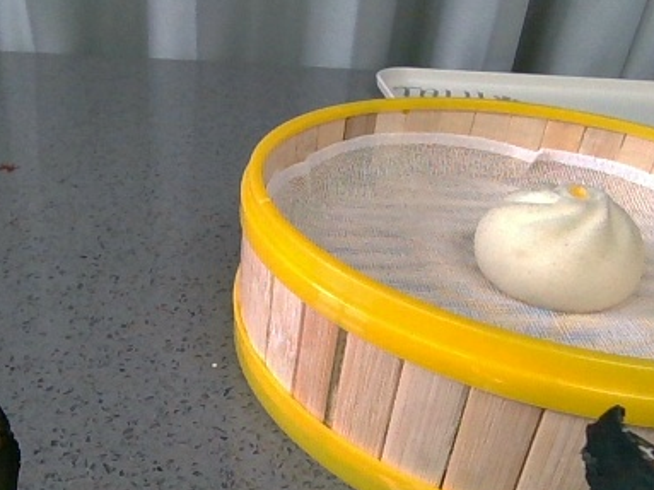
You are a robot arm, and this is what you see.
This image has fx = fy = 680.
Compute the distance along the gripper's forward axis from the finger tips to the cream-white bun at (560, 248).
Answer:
about 5.4 inches
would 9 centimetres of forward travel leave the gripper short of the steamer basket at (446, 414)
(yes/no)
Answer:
no
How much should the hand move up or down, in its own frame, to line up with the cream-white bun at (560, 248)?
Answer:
1.3 inches down
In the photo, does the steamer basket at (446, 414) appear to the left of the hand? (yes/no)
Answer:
no
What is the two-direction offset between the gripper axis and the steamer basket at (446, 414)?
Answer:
1.8 inches right, 1.8 inches down
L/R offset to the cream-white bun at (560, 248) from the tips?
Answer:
4.2 inches right
